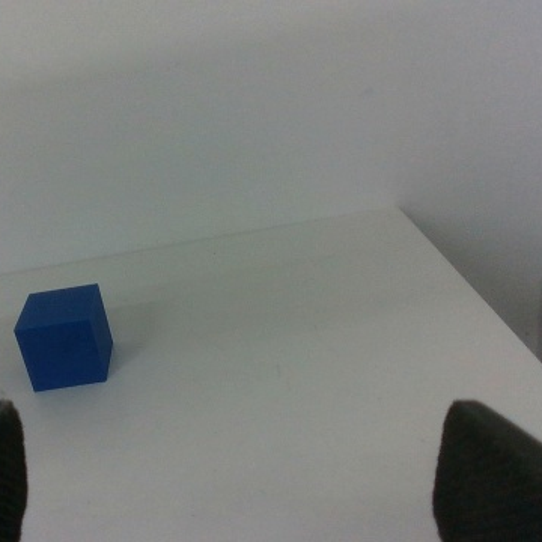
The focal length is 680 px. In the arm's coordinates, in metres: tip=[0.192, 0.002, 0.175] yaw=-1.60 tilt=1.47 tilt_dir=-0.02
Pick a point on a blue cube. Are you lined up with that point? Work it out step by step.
Blue cube: at (63, 337)
Going straight down, the gripper lands: below the picture
Error right in the picture ~ -0.111 m
Error up in the picture ~ 0.289 m
Picture right, in the arm's axes = (cos(yaw), sin(yaw)) = (cos(-1.60), sin(-1.60)) = (-0.029, -1.000)
Picture up, in the arm's axes = (-sin(yaw), cos(yaw)) = (1.000, -0.029)
Move = error right * picture right + error up * picture up = -0.111 * (-0.029, -1.000) + 0.289 * (1.000, -0.029) = (0.292, 0.103) m
Goal = tip + move = (0.192, 0.002) + (0.292, 0.103) = (0.484, 0.105) m
Distance to move = sqrt(0.292**2 + 0.103**2) = 0.310 m
Lined up (within 0.02 m)? 0.310 >= 0.02, so no
